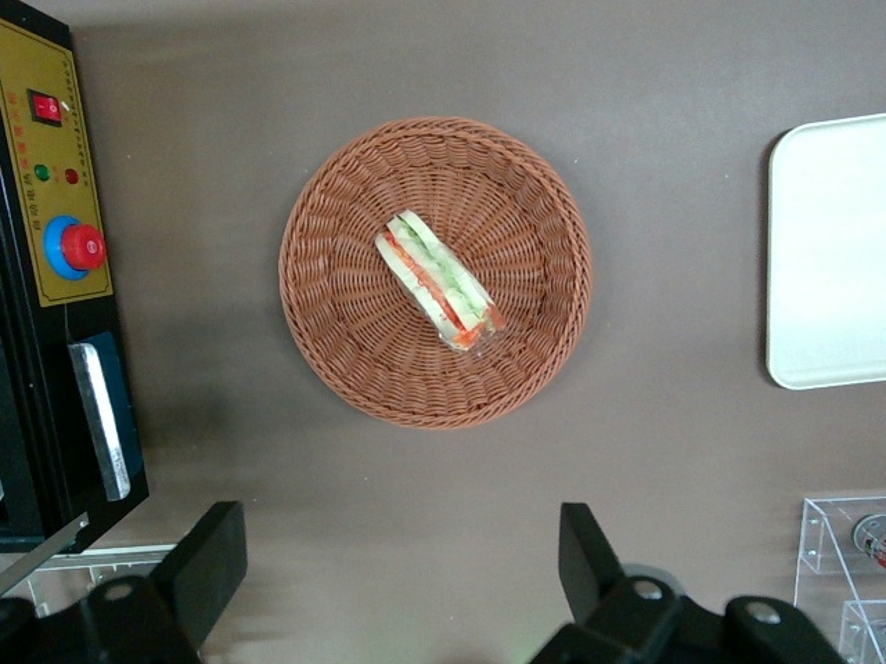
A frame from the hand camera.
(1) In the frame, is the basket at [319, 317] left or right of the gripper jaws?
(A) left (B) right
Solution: A
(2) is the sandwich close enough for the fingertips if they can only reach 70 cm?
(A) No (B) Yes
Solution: B
